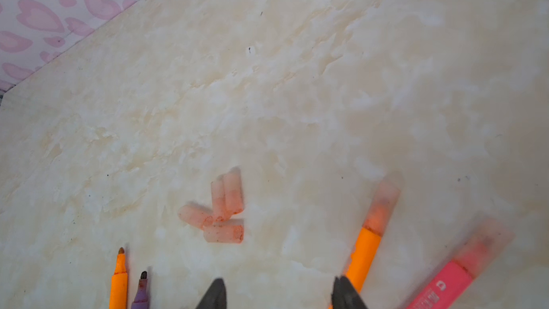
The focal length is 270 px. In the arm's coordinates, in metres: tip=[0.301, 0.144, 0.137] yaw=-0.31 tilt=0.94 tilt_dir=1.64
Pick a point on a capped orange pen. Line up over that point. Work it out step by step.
Capped orange pen: at (364, 273)
Going straight down, the gripper lands at: (352, 271)
Offset right in the picture ≈ 0.010 m
Offset up in the picture ≈ 0.000 m
Picture right, in the arm's axes = (cos(yaw), sin(yaw)) = (cos(-0.31), sin(-0.31)) = (0.952, -0.305)
Picture up, in the arm's axes = (-sin(yaw), cos(yaw)) = (0.305, 0.952)
Move = offset right × picture right + offset up × picture up = 0.010 × (0.952, -0.305) + 0.000 × (0.305, 0.952) = (0.010, -0.003) m
New position = tip + move = (0.301, 0.144) + (0.010, -0.003) = (0.311, 0.141) m
Distance to move = √(0.010² + (-0.003)²) = 0.010 m
Lined up before the move (within 0.02 m)? 0.010 < 0.02, so yes
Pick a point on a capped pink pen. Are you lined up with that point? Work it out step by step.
Capped pink pen: at (435, 298)
Going straight down, the gripper lands at: (352, 271)
Offset right in the picture ≈ 0.052 m
Offset up in the picture ≈ -0.013 m
Picture right, in the arm's axes = (cos(yaw), sin(yaw)) = (cos(-0.31), sin(-0.31)) = (0.952, -0.305)
Picture up, in the arm's axes = (-sin(yaw), cos(yaw)) = (0.305, 0.952)
Move = offset right × picture right + offset up × picture up = 0.052 × (0.952, -0.305) + (-0.013) × (0.305, 0.952) = (0.046, -0.028) m
New position = tip + move = (0.301, 0.144) + (0.046, -0.028) = (0.347, 0.116) m
Distance to move = √(0.046² + (-0.028)²) = 0.054 m
Lined up (within 0.02 m)? 0.054 ≥ 0.02, so no
